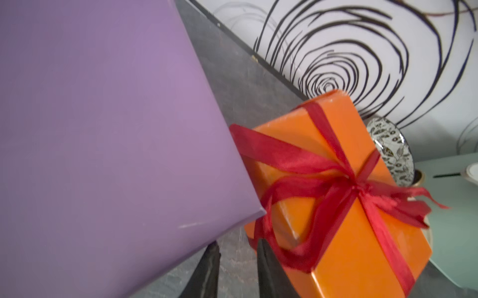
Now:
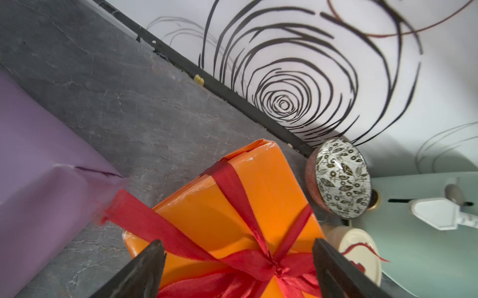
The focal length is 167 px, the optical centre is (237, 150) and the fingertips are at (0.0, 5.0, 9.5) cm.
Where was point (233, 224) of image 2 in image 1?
[323, 148]
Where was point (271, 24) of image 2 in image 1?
[334, 7]
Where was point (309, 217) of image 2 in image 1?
[379, 159]
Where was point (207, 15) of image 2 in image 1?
[273, 1]
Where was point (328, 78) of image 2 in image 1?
[379, 58]
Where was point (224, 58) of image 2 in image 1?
[280, 42]
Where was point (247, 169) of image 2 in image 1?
[329, 108]
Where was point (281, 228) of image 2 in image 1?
[359, 161]
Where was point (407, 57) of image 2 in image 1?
[461, 35]
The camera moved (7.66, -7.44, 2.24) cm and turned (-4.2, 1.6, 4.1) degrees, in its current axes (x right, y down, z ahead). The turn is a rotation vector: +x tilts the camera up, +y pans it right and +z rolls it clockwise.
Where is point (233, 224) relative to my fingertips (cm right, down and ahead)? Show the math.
In image 1: (323, 148)
Lens distortion: small
Without the rotation = (323, 148) rotated by (4.2, -1.6, -4.1) degrees = (317, 130)
Disparity in y = 130 − 224 = -94 px
Pixels from centre = 130 − 150 = -20 px
Depth = (focal length × move down − pixels from centre × move ahead) ÷ disparity = (167 × (-7.44) − (-20) × 2.24) ÷ (-94) = (-1242.48 − (-44.8)) ÷ (-94) = -1197.68 ÷ (-94) = 12.7 cm
Right of the camera ≈ -0.3 cm
Down from the camera ≈ 5.3 cm
Offset = (right, down, depth) − fingertips = (-0.3, 5.3, 12.7) − (0.0, 5.0, 9.5) = (-0.3, 0.3, 3.2) cm
Between the fingers? no
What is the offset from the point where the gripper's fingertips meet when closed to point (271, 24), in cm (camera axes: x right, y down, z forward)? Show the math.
In image 1: (334, 7)
Lens distortion: small
Without the rotation = (334, 7) rotated by (4.2, -1.6, -4.1) degrees = (323, -20)
Disparity in x = 323 − 271 = 52 px
Pixels from centre = 323 − 237 = 86 px
Depth = (focal length × move right − pixels from centre × move ahead) ÷ disparity = (167 × 7.66 − 86 × 2.24) ÷ 52 = (1279.22 − 192.64) ÷ 52 = 1086.58 ÷ 52 = 20.9 cm
Right of the camera ≈ 4.4 cm
Down from the camera ≈ -14.8 cm
Offset = (right, down, depth) − fingertips = (4.4, -14.8, 20.9) − (0.0, 5.0, 9.5) = (4.4, -19.8, 11.4) cm
Between the fingers? no
